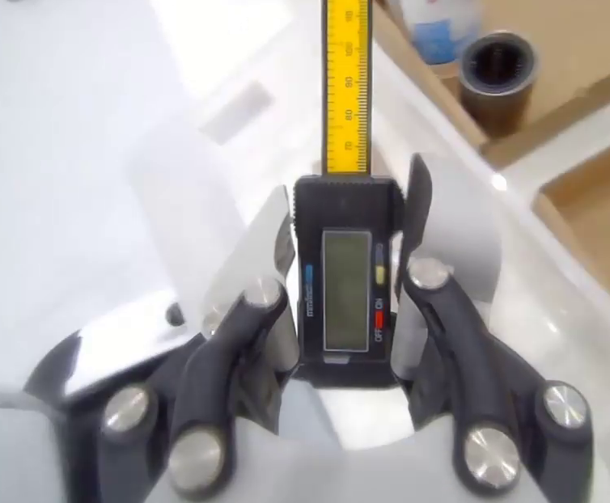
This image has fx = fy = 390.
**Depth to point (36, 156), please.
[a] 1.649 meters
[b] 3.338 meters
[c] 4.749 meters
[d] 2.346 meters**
[a]

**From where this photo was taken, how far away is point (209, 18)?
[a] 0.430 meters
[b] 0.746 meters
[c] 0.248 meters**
[a]

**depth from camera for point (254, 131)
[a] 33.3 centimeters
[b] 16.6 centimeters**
[a]

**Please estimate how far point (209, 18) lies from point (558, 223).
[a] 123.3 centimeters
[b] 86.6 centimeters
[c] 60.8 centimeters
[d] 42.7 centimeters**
[d]

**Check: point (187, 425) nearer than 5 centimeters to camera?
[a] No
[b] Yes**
[a]

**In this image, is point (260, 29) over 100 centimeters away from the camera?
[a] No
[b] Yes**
[a]

